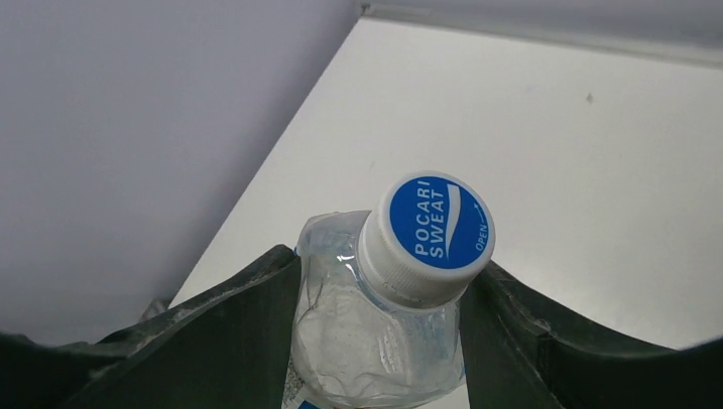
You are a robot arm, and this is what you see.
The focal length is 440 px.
How far away from the viewer does the surface at (370, 313) sit? Reply in plain English. Answer: The distance between the lens and the surface at (370, 313) is 13 centimetres.
Tell me the distance from the viewpoint to the surface at (149, 108). Reply in plain English. Answer: The camera is separated from the surface at (149, 108) by 72 centimetres.
Give me the range from the camera to the surface at (335, 290). Reply in plain English. Answer: The range from the camera to the surface at (335, 290) is 13 centimetres.
Distance between the surface at (56, 74) and the surface at (370, 313) please
Reply in plain English. Answer: Between the surface at (56, 74) and the surface at (370, 313), the distance is 68 centimetres.
